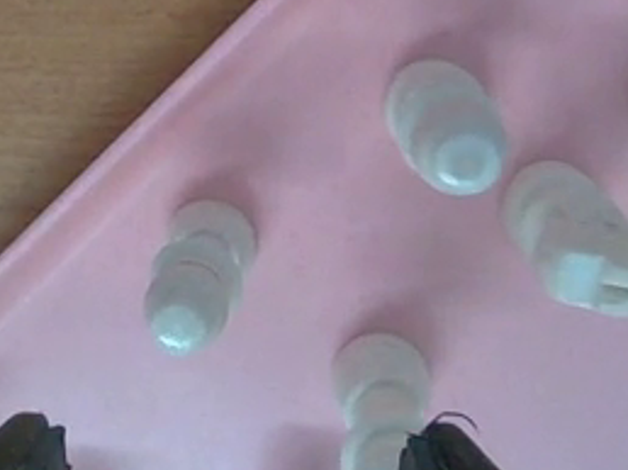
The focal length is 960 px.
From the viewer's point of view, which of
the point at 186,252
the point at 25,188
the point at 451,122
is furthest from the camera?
the point at 25,188

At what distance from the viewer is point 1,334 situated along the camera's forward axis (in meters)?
0.181

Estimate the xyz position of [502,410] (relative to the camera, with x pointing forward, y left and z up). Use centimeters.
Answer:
(18.6, -3.5, -3.2)

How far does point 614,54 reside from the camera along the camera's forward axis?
0.164 metres

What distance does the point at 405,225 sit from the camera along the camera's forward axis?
0.174 m

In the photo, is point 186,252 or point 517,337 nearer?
point 186,252

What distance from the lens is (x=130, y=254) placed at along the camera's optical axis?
0.176 metres

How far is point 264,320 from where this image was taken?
18.0 centimetres

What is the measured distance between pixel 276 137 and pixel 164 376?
2.02 inches

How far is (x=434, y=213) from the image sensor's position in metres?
0.173

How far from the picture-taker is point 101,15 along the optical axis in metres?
0.165

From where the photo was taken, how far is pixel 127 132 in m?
0.158

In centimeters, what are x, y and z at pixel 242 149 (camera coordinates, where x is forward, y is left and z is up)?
(17.0, 1.3, 1.5)

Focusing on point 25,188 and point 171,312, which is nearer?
point 171,312

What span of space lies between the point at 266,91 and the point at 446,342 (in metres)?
0.057

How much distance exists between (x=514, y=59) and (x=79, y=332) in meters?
0.094

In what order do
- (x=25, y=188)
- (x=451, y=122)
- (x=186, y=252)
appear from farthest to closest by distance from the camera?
(x=25, y=188) → (x=186, y=252) → (x=451, y=122)

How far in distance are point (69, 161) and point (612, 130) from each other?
0.318ft

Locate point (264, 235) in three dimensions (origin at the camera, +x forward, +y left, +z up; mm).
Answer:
(175, 9, 0)

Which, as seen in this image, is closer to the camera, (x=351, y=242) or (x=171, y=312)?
(x=171, y=312)

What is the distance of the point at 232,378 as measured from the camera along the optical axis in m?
0.184

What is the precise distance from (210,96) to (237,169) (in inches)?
0.57

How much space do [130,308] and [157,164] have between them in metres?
0.029
